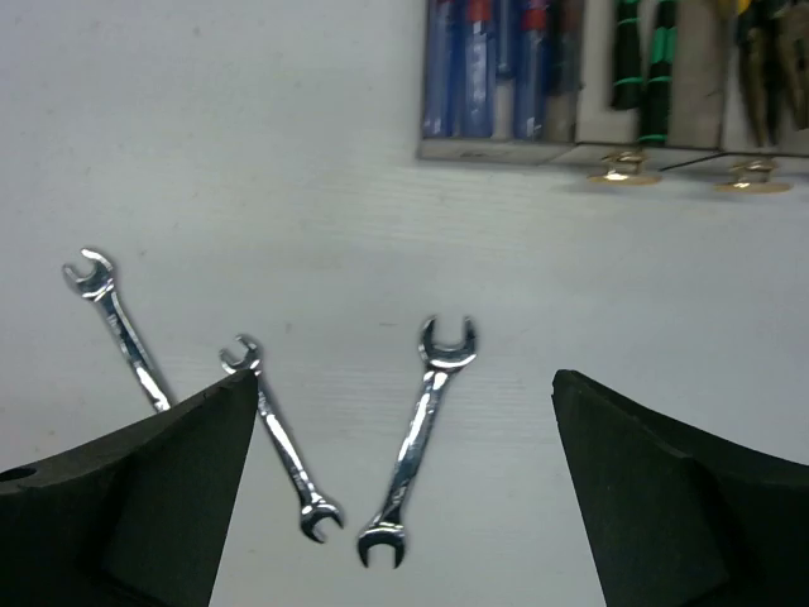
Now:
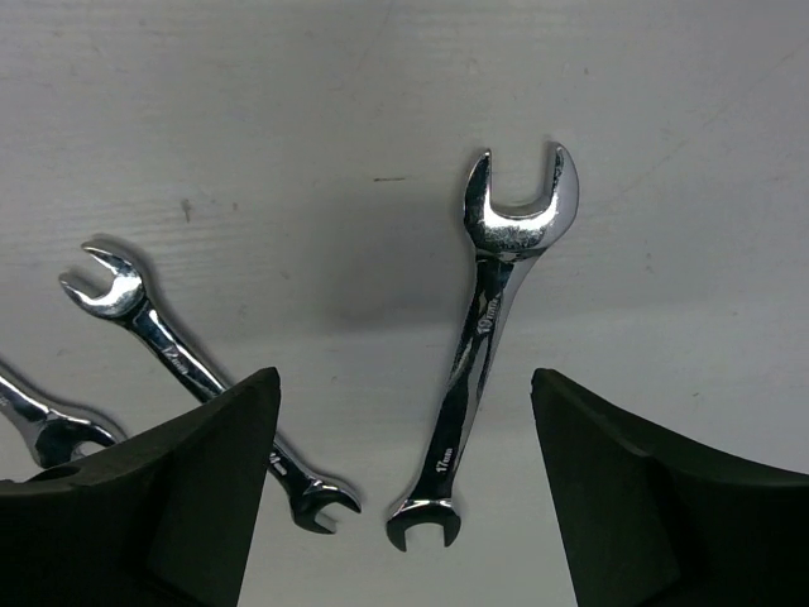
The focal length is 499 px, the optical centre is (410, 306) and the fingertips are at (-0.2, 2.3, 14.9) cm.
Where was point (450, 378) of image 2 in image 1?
[408, 435]
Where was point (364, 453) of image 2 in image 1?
[351, 484]
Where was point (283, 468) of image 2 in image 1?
[301, 486]
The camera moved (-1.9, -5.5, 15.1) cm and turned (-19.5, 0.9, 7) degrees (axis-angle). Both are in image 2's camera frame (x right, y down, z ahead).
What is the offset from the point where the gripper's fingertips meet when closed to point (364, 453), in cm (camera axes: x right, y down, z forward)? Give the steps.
Match in image 1: (351, 484)
Lens distortion: small
Without the rotation = (351, 484) rotated by (19.5, -0.9, -7) degrees = (358, 314)
Shift in y = 314 − 453 = -139 px
Pixels from centre = 314 − 306 = 8 px
Depth = (focal length × move down − pixels from centre × move ahead) / shift = (499 × (-5.5) − 8 × 15.1) / (-139) = (-2744.5 − 120.8) / (-139) = -2865.3 / (-139) = 20.6 cm
Right of the camera = (x − centre x) × depth / focal length = (364 − 410) × 20.6 / 499 = -1.9 cm
Down from the camera = (y − centre y) × depth / focal length = (453 − 306) × 20.6 / 499 = 6.1 cm
From the fingertips = (right, down, depth) − fingertips = (-1.9, 6.1, 20.6) − (-0.2, 2.3, 14.9) = (-1.7, 3.8, 5.7) cm
Between the fingers? no
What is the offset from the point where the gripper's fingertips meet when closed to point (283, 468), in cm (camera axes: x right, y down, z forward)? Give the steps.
Match in image 1: (301, 486)
Lens distortion: small
Without the rotation = (301, 486) rotated by (19.5, -0.9, -7) degrees = (311, 321)
Shift in y = 321 − 468 = -147 px
Pixels from centre = 321 − 306 = 15 px
Depth = (focal length × move down − pixels from centre × move ahead) / shift = (499 × (-5.5) − 15 × 15.1) / (-147) = (-2744.5 − 226.5) / (-147) = -2971 / (-147) = 20.2 cm
Right of the camera = (x − centre x) × depth / focal length = (283 − 410) × 20.2 / 499 = -5.1 cm
Down from the camera = (y − centre y) × depth / focal length = (468 − 306) × 20.2 / 499 = 6.6 cm
From the fingertips = (right, down, depth) − fingertips = (-5.1, 6.6, 20.2) − (-0.2, 2.3, 14.9) = (-4.9, 4.3, 5.3) cm
Between the fingers? no
